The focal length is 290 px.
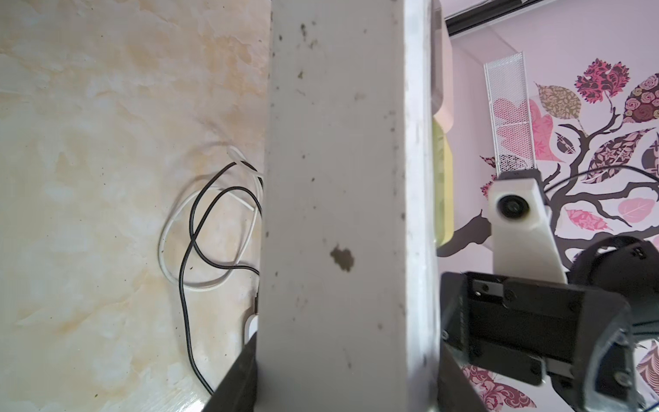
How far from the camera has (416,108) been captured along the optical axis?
0.06 meters

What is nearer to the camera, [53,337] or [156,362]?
[53,337]

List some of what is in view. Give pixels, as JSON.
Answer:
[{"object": "white cable", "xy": [161, 247]}]

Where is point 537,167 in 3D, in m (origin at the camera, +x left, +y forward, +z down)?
(-0.475, 0.640, -0.084)

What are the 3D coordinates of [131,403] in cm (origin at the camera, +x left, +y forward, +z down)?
(15.0, 23.7, 13.9)

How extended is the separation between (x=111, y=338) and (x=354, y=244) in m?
0.25

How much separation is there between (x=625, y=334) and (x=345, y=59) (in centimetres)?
23.1

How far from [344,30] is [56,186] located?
0.24 metres

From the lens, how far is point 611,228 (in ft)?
1.95

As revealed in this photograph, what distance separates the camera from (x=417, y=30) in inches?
2.54

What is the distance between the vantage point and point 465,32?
0.67 metres

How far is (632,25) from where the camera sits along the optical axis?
0.53 m

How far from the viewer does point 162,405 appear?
25.5 cm

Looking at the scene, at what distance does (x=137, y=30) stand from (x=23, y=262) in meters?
0.20

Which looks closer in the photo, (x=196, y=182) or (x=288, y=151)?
(x=288, y=151)

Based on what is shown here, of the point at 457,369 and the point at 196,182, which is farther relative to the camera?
the point at 196,182

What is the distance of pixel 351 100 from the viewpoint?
0.06 metres

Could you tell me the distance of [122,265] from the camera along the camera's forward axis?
0.24 metres
